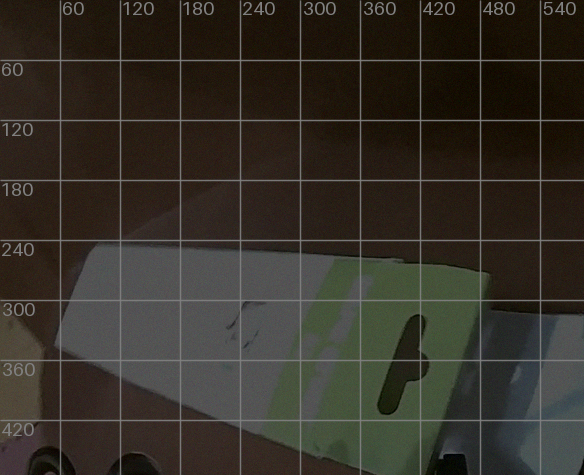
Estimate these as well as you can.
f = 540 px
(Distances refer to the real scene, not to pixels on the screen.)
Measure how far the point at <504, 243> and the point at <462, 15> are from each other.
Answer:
8.8 inches
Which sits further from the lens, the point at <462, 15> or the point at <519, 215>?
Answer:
the point at <462, 15>
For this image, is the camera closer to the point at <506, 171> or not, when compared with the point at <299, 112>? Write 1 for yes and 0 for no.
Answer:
1
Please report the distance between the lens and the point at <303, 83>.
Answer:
14.6 inches
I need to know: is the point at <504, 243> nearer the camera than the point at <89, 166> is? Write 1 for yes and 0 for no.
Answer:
1
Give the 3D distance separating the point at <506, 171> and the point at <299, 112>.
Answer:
7.3 inches
